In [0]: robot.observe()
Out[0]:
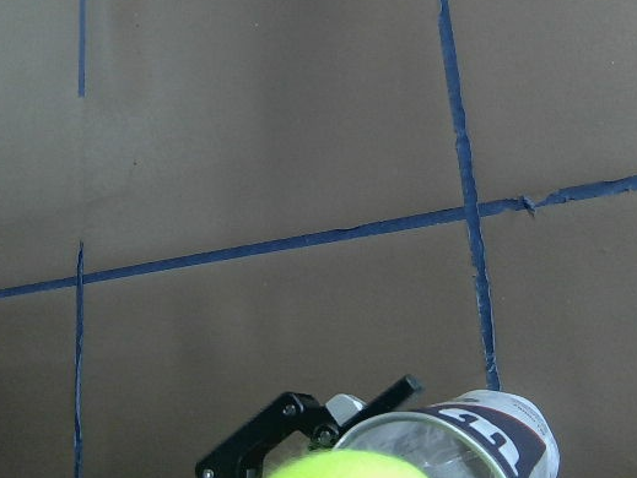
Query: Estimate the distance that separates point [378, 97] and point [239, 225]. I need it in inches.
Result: 6.4 in
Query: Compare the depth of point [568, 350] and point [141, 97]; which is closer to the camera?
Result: Point [568, 350]
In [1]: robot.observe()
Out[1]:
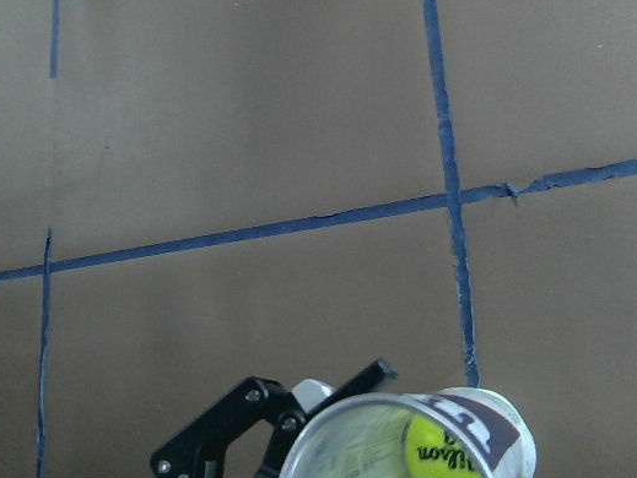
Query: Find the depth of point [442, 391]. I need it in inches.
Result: 14.8 in
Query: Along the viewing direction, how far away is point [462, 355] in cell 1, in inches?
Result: 15.1 in
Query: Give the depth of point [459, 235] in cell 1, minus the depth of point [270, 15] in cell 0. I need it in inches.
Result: -5.3 in
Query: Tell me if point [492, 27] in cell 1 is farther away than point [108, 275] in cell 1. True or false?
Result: False
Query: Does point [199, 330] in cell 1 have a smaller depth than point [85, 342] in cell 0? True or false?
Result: True
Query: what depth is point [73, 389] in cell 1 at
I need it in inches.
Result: 20.4 in
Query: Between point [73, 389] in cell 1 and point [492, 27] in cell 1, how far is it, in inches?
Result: 18.5 in
